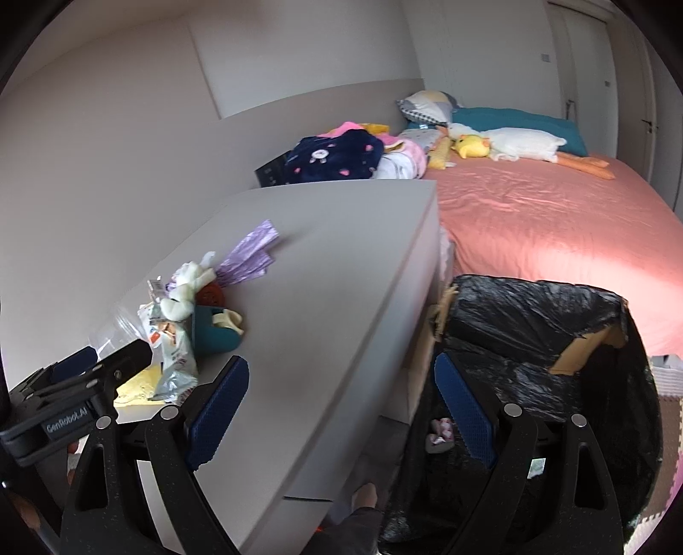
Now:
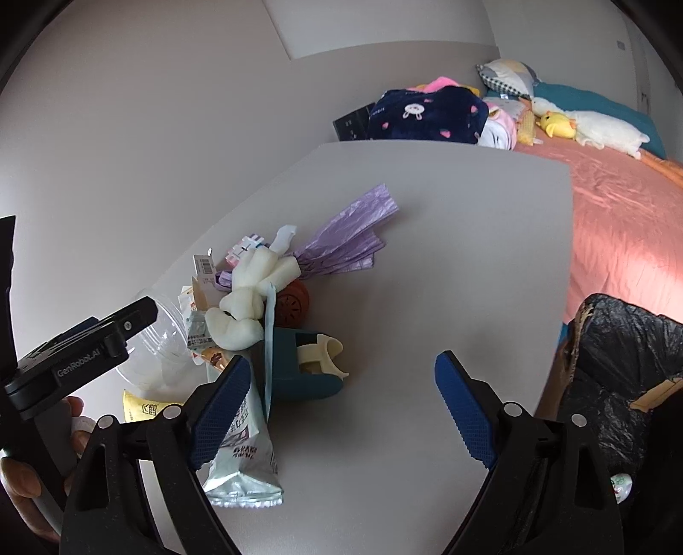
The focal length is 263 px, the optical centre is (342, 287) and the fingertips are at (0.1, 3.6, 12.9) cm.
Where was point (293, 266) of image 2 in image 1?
[211, 273]
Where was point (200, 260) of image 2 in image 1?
[153, 282]
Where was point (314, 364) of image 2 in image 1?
[221, 323]
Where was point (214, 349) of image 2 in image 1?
[165, 321]
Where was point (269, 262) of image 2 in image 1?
[197, 270]
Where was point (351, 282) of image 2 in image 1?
[252, 284]
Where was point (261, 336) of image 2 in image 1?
[192, 309]
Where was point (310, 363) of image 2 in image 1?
[219, 322]
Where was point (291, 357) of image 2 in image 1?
[208, 319]
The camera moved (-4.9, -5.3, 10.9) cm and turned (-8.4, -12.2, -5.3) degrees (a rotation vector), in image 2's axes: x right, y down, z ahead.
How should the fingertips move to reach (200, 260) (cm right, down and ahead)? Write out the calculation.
Match in image 1: (153, 282)
Lens distortion: too large to triangulate
Depth ≈ 24.8 cm
Right of the camera ≈ -15.0 cm
Down from the camera ≈ -2.9 cm
Offset = (right, down, depth) - fingertips = (-15.0, -2.9, 24.8) - (0.1, 3.6, 12.9) = (-15.1, -6.5, 11.9) cm
Between the fingers? no
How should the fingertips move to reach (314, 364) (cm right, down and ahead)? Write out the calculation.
Match in image 1: (221, 323)
Lens distortion: small
With the camera's turn undone = (221, 323) rotated by (8.4, 12.2, 5.3) degrees = (283, 275)
Shift in y = 275 - 364 = -89 px
Pixels from centre = 275 - 287 = -12 px
Depth = (focal length · move down - pixels from centre · move ahead) / shift = (263 · (-5.3) - (-12) · 10.9) / (-89) = (-1393.9 - (-130.8)) / (-89) = -1263.1 / (-89) = 14.2 cm
Right of the camera = (x - centre x) · depth / focal length = (314 - 342) · 14.2 / 263 = -1.5 cm
Down from the camera = (y - centre y) · depth / focal length = (364 - 287) · 14.2 / 263 = 4.2 cm
Offset = (right, down, depth) - fingertips = (-1.5, 4.2, 14.2) - (0.1, 3.6, 12.9) = (-1.6, 0.6, 1.3) cm
Between the fingers? maybe
